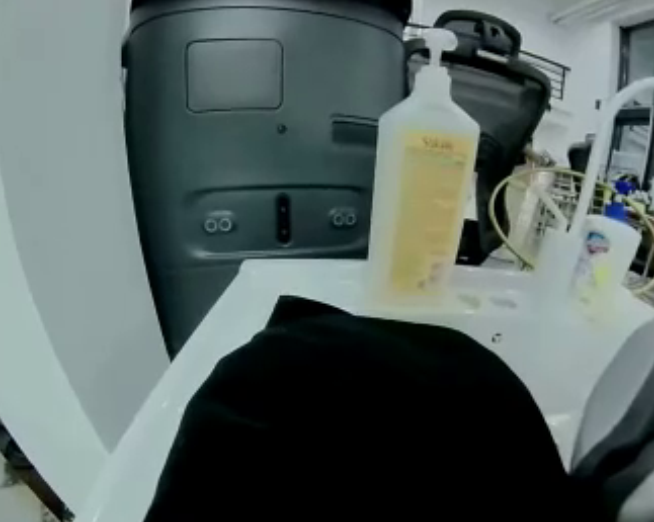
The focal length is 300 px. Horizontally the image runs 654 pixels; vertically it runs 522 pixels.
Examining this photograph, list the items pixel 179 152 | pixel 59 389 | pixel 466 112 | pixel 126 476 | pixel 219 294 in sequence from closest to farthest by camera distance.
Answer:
pixel 126 476 → pixel 59 389 → pixel 179 152 → pixel 219 294 → pixel 466 112

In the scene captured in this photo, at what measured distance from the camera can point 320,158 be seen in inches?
22.42

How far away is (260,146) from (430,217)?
13.38 inches

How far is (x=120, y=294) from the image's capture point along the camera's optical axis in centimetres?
41.9

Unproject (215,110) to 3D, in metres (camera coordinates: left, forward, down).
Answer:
(0.183, 0.507, -0.259)

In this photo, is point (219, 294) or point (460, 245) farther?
point (460, 245)

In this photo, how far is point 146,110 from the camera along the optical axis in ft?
1.621

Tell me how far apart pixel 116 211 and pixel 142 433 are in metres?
0.391

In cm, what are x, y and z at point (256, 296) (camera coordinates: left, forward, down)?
(8.3, 35.3, 3.9)

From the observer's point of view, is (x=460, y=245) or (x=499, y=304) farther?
(x=460, y=245)

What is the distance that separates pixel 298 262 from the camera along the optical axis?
1.488 feet

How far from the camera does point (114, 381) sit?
0.370 m

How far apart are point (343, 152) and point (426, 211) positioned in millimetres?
301

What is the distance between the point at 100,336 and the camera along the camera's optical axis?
35.8 centimetres

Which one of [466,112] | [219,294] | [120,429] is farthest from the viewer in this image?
[466,112]

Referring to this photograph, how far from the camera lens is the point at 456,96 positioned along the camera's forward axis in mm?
894

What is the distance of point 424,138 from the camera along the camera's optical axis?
0.985ft

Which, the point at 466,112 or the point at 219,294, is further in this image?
the point at 466,112

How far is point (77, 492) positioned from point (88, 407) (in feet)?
0.808

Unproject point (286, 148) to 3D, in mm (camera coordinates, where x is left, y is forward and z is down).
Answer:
(70, 549, -198)

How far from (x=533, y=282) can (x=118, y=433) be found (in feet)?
2.172

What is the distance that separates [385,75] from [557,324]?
535 mm

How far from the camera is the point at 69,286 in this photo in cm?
31.5
